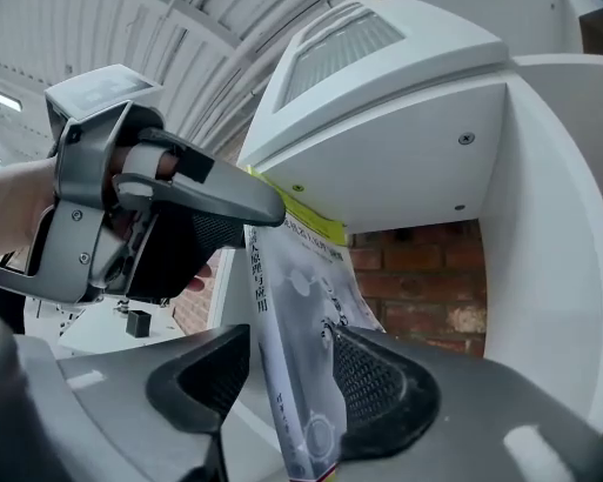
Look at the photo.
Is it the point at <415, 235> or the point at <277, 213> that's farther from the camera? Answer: The point at <415, 235>
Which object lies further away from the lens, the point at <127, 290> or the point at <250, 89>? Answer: The point at <250, 89>
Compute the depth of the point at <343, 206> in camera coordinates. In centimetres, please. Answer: ~25.7cm
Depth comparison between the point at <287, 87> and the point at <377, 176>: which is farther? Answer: The point at <287, 87>
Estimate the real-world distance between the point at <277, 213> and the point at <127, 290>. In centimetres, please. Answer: ~12.1cm
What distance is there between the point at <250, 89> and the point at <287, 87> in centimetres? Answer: ~136.7cm
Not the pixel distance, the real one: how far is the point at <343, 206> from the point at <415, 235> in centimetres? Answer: ~20.2cm
